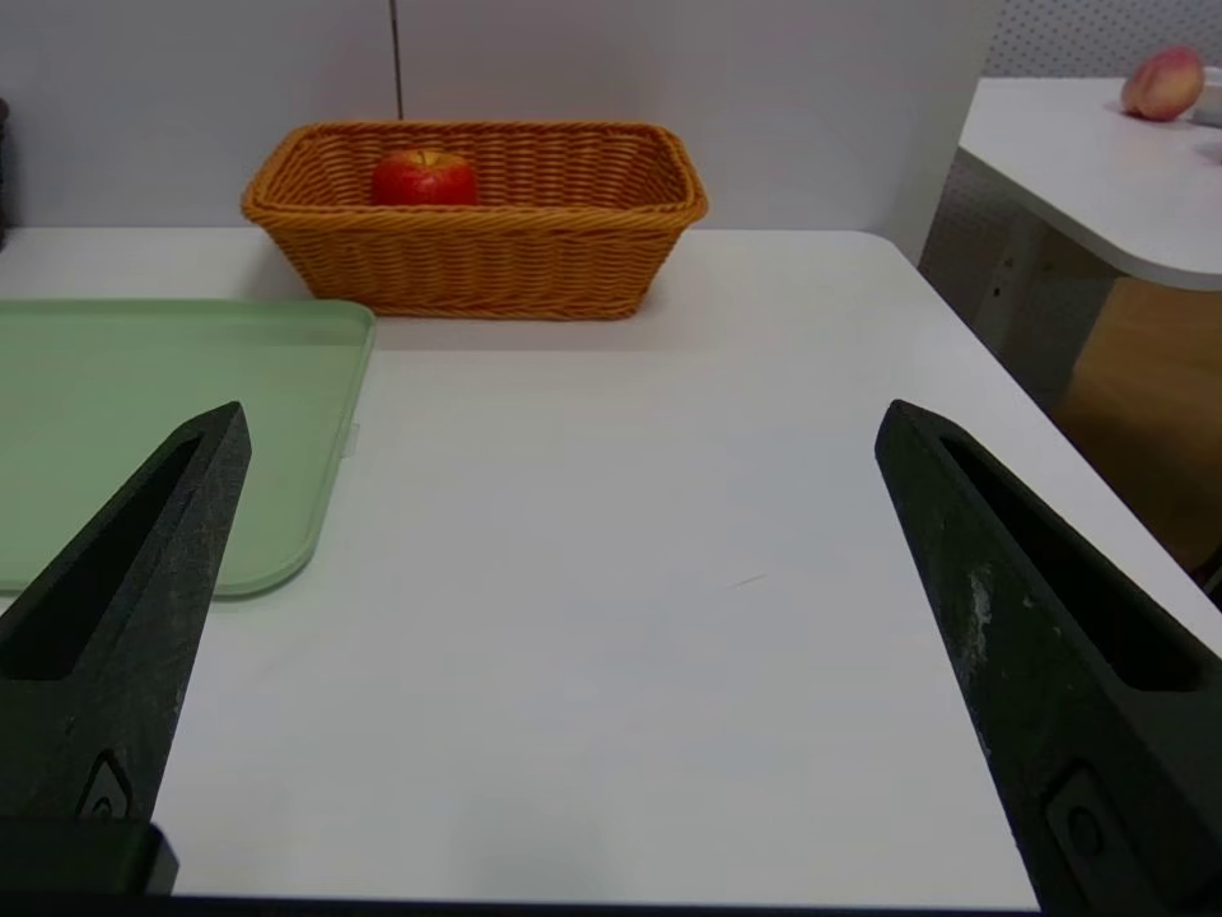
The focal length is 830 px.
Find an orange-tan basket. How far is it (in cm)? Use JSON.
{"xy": [553, 252], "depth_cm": 51.6}
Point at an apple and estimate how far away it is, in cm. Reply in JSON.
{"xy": [423, 176], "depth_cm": 57.1}
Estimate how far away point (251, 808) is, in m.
0.290
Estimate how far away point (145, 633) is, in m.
0.084
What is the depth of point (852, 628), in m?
0.352
